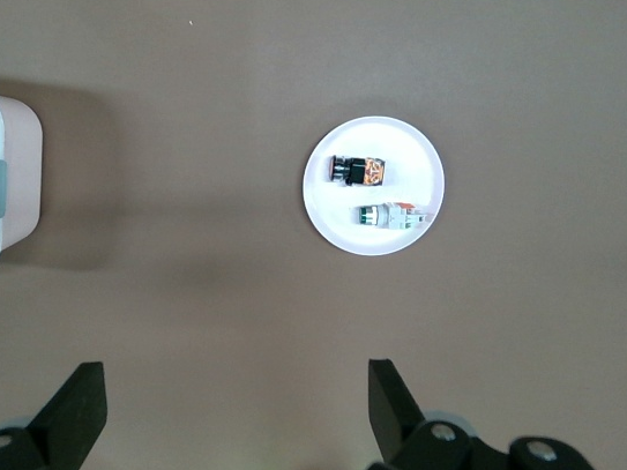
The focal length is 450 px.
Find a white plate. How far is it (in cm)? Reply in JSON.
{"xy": [413, 172], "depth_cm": 59.5}
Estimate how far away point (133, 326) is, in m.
0.66
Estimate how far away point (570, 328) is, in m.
0.62
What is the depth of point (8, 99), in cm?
56.9
